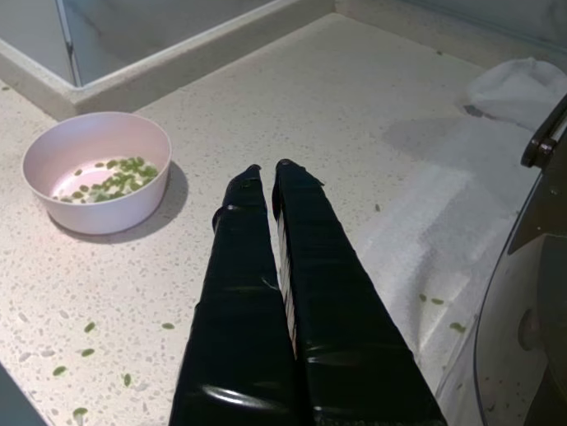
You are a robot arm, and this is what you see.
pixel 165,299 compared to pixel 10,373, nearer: pixel 10,373
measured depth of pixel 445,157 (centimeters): 50
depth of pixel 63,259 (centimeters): 39
